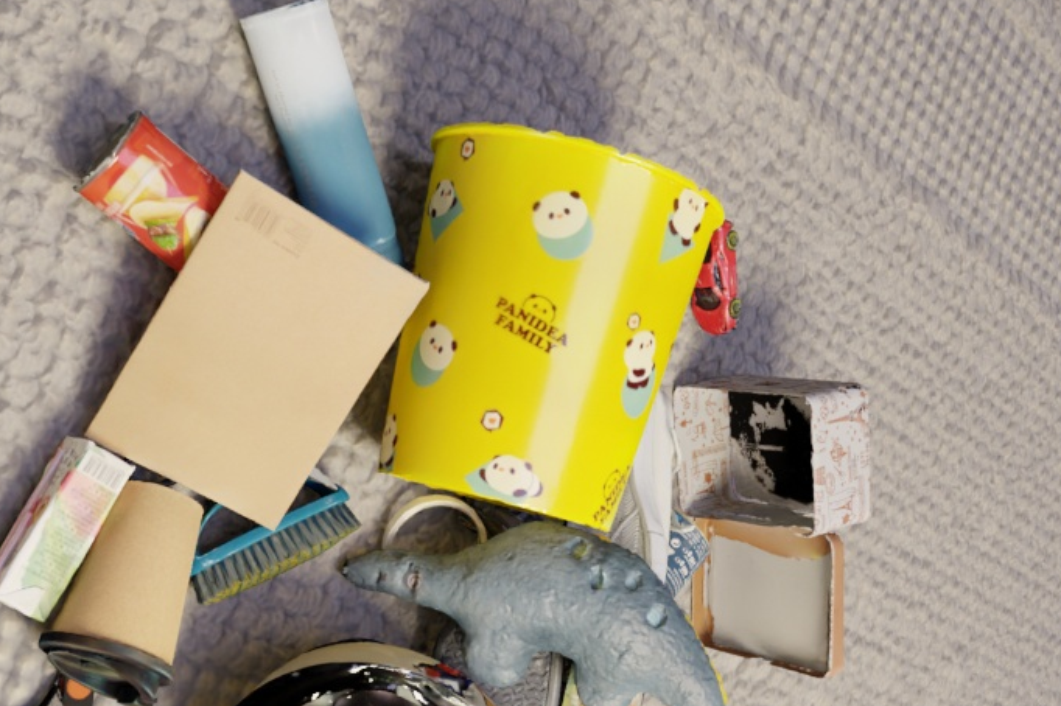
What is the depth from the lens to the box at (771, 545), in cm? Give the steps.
Edge pixels: (773, 378), (781, 668)
Physical span across the view: about 26.6 cm
Span in the image = sqrt((781 - 773)^2 + (668 - 378)^2) = 290 px
Focal length: about 1430 px
Distance = focal length * physical span / span in the image = 1430 * 26.6 / 290 = 131.2 cm
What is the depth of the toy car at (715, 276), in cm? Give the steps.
Edge pixels: (722, 222), (727, 333)
Physical span across the view: about 10.2 cm
Span in the image = sqrt((727 - 722)^2 + (333 - 222)^2) = 111 px
Distance = focal length * physical span / span in the image = 1430 * 10.2 / 111 = 131.4 cm
